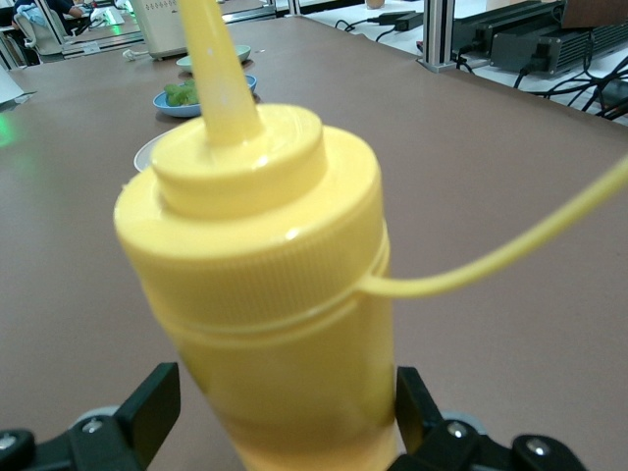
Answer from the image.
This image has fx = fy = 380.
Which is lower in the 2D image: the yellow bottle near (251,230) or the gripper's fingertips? The gripper's fingertips
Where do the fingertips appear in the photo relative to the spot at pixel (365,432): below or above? Above
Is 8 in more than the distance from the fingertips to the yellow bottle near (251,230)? Yep
